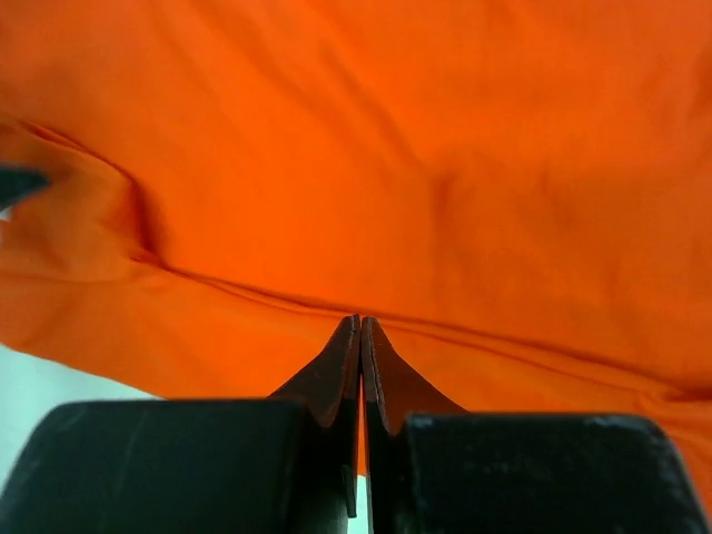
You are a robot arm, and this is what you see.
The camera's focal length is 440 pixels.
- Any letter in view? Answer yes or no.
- No.
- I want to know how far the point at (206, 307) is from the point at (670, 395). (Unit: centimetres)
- Around 29.7 centimetres.
